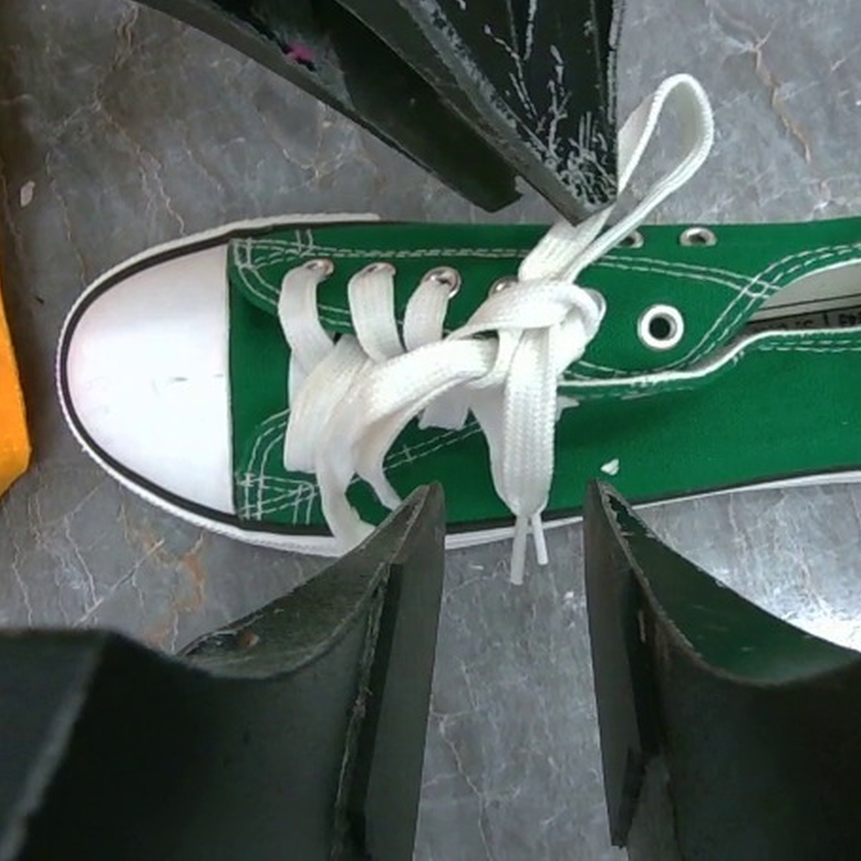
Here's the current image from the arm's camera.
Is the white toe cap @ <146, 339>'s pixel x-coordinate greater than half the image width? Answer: No.
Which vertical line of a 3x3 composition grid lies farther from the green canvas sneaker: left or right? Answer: Right.
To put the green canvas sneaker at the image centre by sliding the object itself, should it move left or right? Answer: Right.
